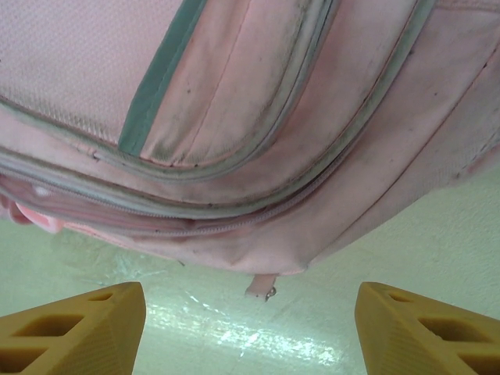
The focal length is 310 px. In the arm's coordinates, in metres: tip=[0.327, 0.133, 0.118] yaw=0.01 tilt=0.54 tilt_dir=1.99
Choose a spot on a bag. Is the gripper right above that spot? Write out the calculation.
Bag: pixel (294, 167)
Going straight down, the gripper lands at: (289, 242)
Error right in the image: about 0.010 m
Error up in the image: about 0.042 m
Image right, in the arm's axes = (cos(yaw), sin(yaw)) = (cos(0.01), sin(0.01)) = (1.000, 0.010)
Image up, in the arm's axes = (-sin(yaw), cos(yaw)) = (-0.010, 1.000)
Move = error right * image right + error up * image up = 0.010 * (1.000, 0.010) + 0.042 * (-0.010, 1.000) = (0.010, 0.042) m
Goal = tip + move = (0.327, 0.133) + (0.010, 0.042) = (0.337, 0.175) m
Length of the move = sqrt(0.010^2 + 0.042^2) = 0.043 m
Lined up (within 0.02 m)? 0.043 >= 0.02, so no
